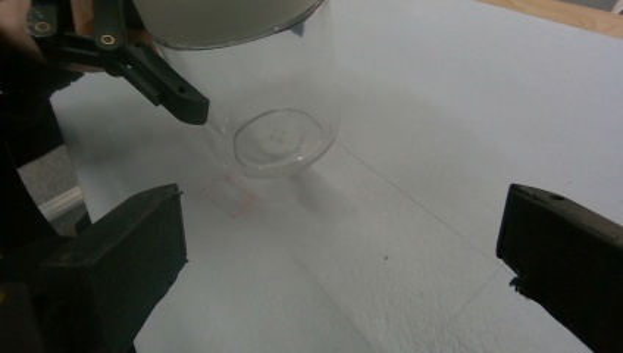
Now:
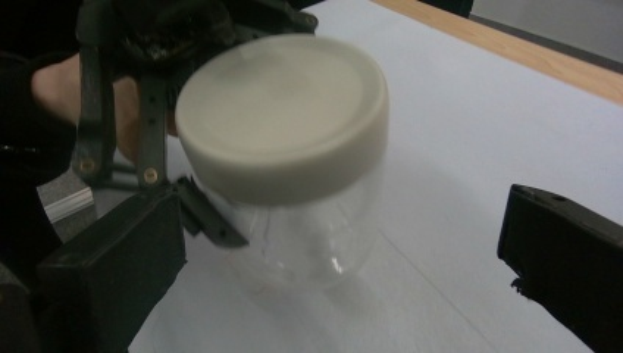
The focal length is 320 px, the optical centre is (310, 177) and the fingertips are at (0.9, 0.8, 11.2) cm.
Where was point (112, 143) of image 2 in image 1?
[67, 13]
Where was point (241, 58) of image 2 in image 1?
out of view
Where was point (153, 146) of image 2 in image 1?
[109, 12]
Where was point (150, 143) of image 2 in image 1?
[105, 9]
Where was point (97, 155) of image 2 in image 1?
[52, 18]
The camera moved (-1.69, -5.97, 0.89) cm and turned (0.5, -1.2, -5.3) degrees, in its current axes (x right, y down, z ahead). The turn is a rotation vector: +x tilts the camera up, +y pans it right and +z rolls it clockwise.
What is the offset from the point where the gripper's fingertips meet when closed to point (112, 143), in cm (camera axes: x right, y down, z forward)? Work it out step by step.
In image 1: (67, 13)
Lens distortion: small
Corrected for the turn = (67, 13) rotated by (-0.5, 1.2, 5.3) degrees = (94, -2)
Parallax in y = -2 - 143 = -145 px
Pixels from centre = -2 - 177 = -179 px
Depth = (focal length × move down - pixels from centre × move ahead) / parallax = (320 × (-5.97) - (-179) × 0.89) / (-145) = (-1910.4 - (-159.31)) / (-145) = -1751.09 / (-145) = 12.1 cm
Right of the camera = (x - centre x) × depth / focal length = (112 - 310) × 12.1 / 320 = -7.5 cm
Down from the camera = (y - centre y) × depth / focal length = (143 - 177) × 12.1 / 320 = -1.3 cm
Offset = (right, down, depth) - fingertips = (-7.5, -1.3, 12.1) - (0.9, 0.8, 11.2) = (-8.4, -2.1, 0.9) cm
Between the fingers? no
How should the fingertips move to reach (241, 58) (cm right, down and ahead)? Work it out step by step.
In image 1: out of view, so can't triangulate
Estimated depth ≈ 13.6 cm
Right of the camera = (x - centre x) × depth / focal length = (241 - 310) × 13.6 / 320 = -2.9 cm
Down from the camera = (y - centre y) × depth / focal length = (58 - 177) × 13.6 / 320 = -5.1 cm
Offset = (right, down, depth) - fingertips = (-2.9, -5.1, 13.6) - (0.9, 0.8, 11.2) = (-3.8, -5.9, 2.4) cm
Between the fingers? no
